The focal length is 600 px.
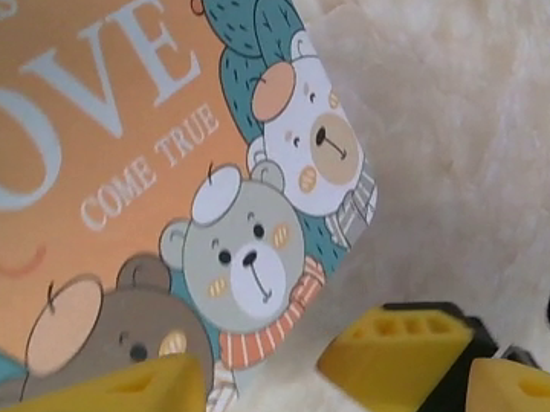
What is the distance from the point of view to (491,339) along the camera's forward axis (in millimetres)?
250

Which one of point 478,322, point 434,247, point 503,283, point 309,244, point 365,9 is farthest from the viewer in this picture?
point 503,283

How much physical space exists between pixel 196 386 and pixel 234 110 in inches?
3.69

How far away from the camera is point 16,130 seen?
0.426 ft

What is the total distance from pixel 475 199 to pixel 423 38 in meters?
0.120

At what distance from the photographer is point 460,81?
0.396 meters

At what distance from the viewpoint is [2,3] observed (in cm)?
12.7

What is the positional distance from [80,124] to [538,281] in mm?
442

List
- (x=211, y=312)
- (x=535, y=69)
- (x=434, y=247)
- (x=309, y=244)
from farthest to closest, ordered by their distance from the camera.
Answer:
(x=535, y=69), (x=434, y=247), (x=309, y=244), (x=211, y=312)

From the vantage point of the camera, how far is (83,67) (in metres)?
0.139

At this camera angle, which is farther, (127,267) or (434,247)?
(434,247)

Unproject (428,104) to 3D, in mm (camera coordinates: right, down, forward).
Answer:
(97, -64, 369)

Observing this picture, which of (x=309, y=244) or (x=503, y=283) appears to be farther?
(x=503, y=283)

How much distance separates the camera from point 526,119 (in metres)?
0.468

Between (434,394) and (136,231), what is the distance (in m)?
0.162

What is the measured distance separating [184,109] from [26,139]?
0.133 ft

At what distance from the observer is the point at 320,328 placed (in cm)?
30.4

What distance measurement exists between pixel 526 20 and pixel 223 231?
1.323 feet

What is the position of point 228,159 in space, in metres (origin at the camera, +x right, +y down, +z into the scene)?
(-0.013, -0.013, 0.168)

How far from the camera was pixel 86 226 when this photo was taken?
141 millimetres

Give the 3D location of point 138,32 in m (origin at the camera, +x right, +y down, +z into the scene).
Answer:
(-0.033, -0.042, 0.148)

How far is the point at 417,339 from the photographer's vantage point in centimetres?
23.8

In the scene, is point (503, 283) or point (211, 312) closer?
point (211, 312)
